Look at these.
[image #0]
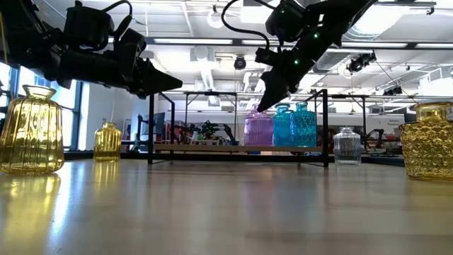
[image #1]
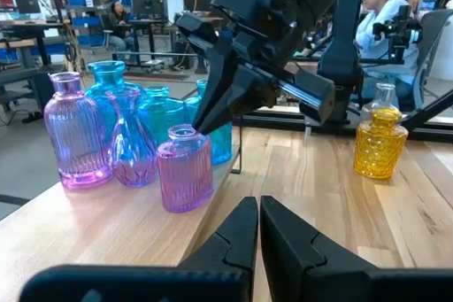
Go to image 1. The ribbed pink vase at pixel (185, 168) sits thirty centimetres from the camera.
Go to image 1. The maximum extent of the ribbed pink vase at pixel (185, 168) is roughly nine centimetres.
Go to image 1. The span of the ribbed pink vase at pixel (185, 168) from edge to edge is six centimetres.
